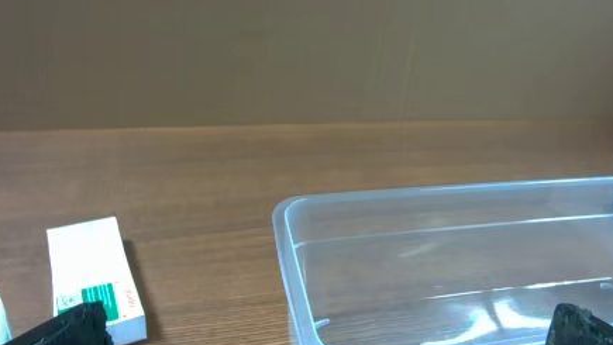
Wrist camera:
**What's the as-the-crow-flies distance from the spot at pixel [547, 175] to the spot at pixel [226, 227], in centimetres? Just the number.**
38.7

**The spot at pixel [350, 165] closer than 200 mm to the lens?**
No

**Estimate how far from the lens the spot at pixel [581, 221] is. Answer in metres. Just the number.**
0.337

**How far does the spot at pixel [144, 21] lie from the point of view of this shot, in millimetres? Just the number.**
540

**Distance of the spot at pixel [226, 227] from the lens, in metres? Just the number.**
0.425

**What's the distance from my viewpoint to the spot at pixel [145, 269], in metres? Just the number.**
0.372

